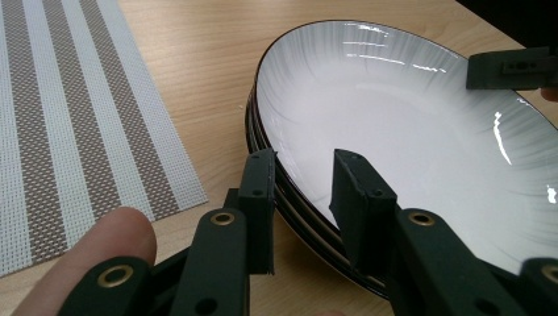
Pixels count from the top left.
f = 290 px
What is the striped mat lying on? The striped mat is lying on a wooden table.
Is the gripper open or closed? Open
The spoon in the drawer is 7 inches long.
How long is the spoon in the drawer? The spoon in the drawer is 7 inches long.
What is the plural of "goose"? Geese
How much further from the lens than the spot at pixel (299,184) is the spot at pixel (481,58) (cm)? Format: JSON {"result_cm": 6.5}
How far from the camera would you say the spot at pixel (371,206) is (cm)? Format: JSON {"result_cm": 7.0}
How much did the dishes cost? I can't tell the price of the dishes from the photo.
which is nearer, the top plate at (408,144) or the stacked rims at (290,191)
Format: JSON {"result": "stacked rims"}
